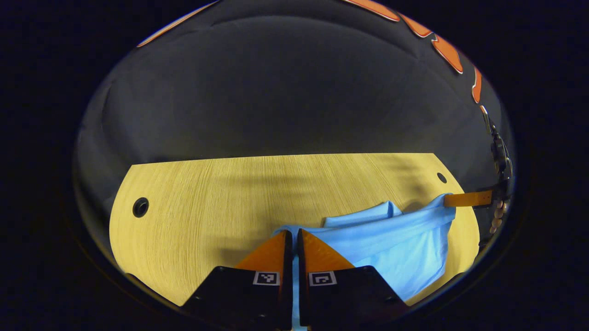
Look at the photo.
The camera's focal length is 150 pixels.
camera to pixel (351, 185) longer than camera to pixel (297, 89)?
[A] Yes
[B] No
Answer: [A] Yes
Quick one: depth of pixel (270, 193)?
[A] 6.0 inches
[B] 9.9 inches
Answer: [B] 9.9 inches
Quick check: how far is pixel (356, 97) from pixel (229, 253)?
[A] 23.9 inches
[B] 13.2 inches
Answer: [B] 13.2 inches
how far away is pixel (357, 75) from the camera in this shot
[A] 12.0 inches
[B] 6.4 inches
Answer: [B] 6.4 inches
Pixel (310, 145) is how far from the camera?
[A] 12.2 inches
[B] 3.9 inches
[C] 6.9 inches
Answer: [A] 12.2 inches
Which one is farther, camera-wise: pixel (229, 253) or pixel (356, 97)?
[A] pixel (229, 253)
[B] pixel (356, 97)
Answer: [B] pixel (356, 97)
